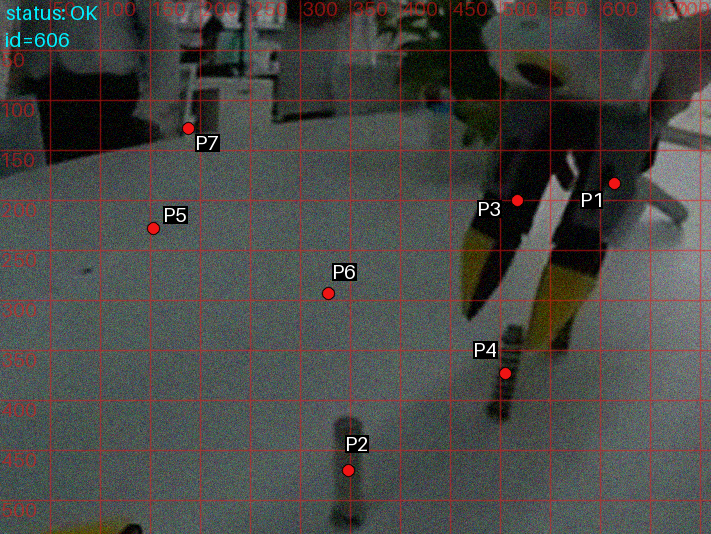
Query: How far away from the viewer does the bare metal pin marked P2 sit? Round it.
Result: roughly 8 inches
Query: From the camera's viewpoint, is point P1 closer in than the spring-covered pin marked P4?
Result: yep
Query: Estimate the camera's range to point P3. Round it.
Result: roughly 11 inches
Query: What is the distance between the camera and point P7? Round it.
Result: roughly 110 inches
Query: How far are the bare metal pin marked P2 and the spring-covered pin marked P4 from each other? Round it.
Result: roughly 5 inches
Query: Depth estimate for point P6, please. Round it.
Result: roughly 17 inches
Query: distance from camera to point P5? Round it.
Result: roughly 23 inches
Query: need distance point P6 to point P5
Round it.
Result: roughly 11 inches
